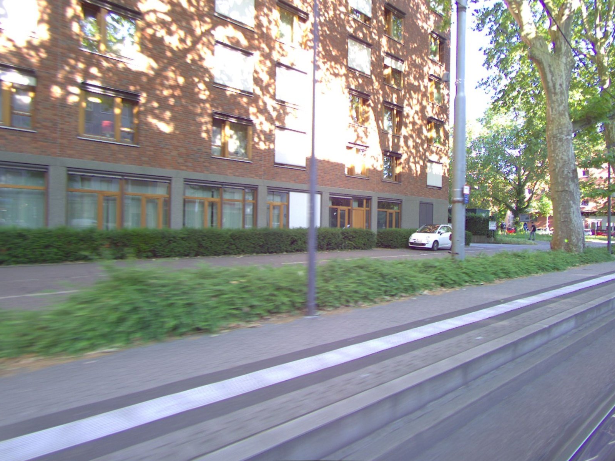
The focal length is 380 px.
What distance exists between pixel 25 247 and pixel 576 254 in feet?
57.0

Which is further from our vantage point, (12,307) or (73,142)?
(73,142)

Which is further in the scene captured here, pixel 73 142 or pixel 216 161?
pixel 216 161

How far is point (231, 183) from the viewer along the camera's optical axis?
17.4m

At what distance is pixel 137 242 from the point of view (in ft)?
43.3

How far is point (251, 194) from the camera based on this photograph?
1861 cm

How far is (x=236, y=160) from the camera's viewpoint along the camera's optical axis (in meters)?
17.6

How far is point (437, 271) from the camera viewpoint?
7487 millimetres

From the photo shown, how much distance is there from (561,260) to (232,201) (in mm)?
13257

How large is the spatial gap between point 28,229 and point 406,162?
20.9 m

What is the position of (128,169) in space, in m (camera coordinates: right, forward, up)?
(-6.80, 14.71, 2.22)

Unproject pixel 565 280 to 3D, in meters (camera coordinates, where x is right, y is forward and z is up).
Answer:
(5.67, 8.22, -1.05)

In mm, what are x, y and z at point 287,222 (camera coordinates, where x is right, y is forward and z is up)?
(-1024, 19661, 409)

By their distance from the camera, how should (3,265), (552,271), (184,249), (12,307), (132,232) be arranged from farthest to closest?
(184,249)
(132,232)
(3,265)
(552,271)
(12,307)

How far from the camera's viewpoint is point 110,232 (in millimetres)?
13085

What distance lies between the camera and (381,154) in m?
24.0

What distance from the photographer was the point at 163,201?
16.0 meters

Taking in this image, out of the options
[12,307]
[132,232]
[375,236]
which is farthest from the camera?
[375,236]

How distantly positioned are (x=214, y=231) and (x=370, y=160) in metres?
11.9

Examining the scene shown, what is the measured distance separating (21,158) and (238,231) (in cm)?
748

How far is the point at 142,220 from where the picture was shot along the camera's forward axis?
15.2 m

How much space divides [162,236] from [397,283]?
390 inches

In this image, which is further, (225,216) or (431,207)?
(431,207)
